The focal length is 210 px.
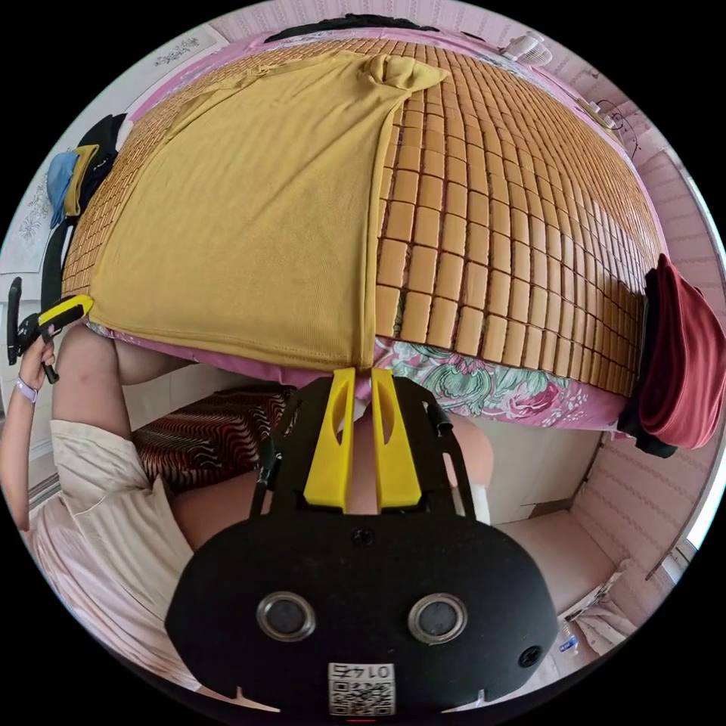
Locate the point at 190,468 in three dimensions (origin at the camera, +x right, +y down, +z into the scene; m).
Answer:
(-0.286, 0.164, 0.259)

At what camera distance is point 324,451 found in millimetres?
72

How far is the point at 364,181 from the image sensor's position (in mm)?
156

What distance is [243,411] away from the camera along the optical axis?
0.455 meters

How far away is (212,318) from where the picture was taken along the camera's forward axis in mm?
177

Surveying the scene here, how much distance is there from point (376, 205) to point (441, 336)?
133mm

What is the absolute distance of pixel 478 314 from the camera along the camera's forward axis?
0.171 metres

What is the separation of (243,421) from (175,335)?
10.99 inches

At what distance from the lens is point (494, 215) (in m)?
0.156

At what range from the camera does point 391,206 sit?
0.522ft

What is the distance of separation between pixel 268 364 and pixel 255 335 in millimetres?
37

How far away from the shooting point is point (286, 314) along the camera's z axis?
0.576 feet

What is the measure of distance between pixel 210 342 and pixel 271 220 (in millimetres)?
137

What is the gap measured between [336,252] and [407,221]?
0.071 metres

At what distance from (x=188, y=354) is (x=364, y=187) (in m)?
0.278

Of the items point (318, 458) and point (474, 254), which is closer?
point (318, 458)

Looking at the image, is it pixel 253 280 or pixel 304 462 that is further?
pixel 253 280

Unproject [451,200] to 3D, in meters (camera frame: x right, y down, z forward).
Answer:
(0.086, -0.163, 0.156)

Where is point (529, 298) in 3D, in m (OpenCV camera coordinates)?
(0.172, -0.073, 0.170)

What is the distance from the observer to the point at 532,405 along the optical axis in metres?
0.200

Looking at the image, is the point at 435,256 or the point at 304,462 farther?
the point at 435,256
